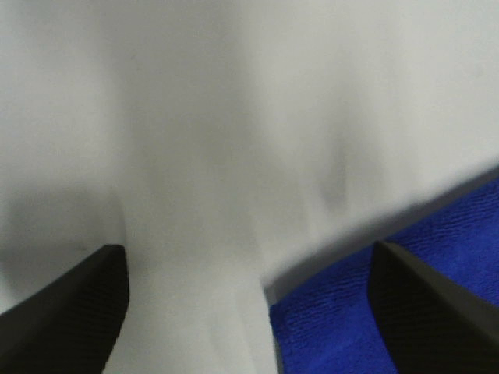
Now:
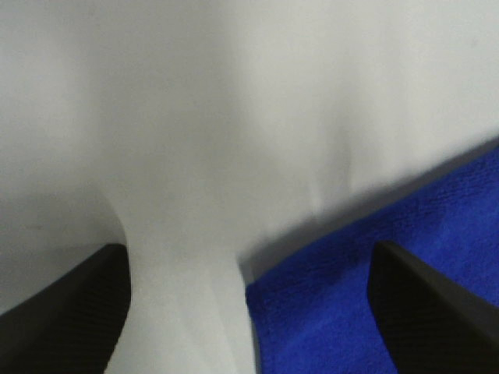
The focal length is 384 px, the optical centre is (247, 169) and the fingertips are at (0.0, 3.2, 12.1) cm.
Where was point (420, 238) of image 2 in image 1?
[435, 261]
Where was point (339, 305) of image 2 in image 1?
[359, 326]
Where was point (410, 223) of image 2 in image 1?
[425, 246]
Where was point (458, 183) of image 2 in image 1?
[470, 207]
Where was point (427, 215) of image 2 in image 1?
[441, 238]
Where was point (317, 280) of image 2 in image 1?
[337, 301]
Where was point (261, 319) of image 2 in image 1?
[284, 339]
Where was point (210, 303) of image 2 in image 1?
[235, 322]
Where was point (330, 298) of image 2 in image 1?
[350, 319]
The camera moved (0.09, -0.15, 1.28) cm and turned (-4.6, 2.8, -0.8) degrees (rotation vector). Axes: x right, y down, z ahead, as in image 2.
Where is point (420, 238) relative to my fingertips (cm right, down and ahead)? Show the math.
Match in image 1: (435, 261)
Lens distortion: small
With the camera's turn undone = (435, 261) rotated by (4.6, -2.8, 0.8) degrees = (408, 230)
Parallax in x = 408 - 420 = -12 px
Pixels from centre = 408 - 247 = 161 px
Depth = (focal length * move right - pixels from centre * move ahead) / parallax = (384 * 0.09 - 161 * 1.28) / (-12) = (34.56 - 206.08) / (-12) = -171.52 / (-12) = 14.3 cm
Right of the camera = (x - centre x) * depth / focal length = (420 - 247) * 14.3 / 384 = 6.4 cm
Down from the camera = (y - centre y) * depth / focal length = (238 - 169) * 14.3 / 384 = 2.6 cm
From the fingertips = (right, down, depth) - fingertips = (6.4, 2.6, 14.3) - (0.0, 3.2, 12.1) = (6.4, -0.6, 2.2) cm
Between the fingers? no
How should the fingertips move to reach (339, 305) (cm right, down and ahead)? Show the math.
Match in image 1: (359, 326)
Lens distortion: small
With the camera's turn undone = (359, 326) rotated by (4.6, -2.8, 0.8) degrees = (334, 291)
Parallax in y = 291 - 305 = -14 px
Pixels from centre = 291 - 169 = 122 px
Depth = (focal length * move down - pixels from centre * move ahead) / parallax = (384 * (-0.15) - 122 * 1.28) / (-14) = (-57.6 - 156.16) / (-14) = -213.76 / (-14) = 15.3 cm
Right of the camera = (x - centre x) * depth / focal length = (339 - 247) * 15.3 / 384 = 3.7 cm
Down from the camera = (y - centre y) * depth / focal length = (305 - 169) * 15.3 / 384 = 5.4 cm
From the fingertips = (right, down, depth) - fingertips = (3.7, 5.4, 15.3) - (0.0, 3.2, 12.1) = (3.7, 2.2, 3.2) cm
Between the fingers? no
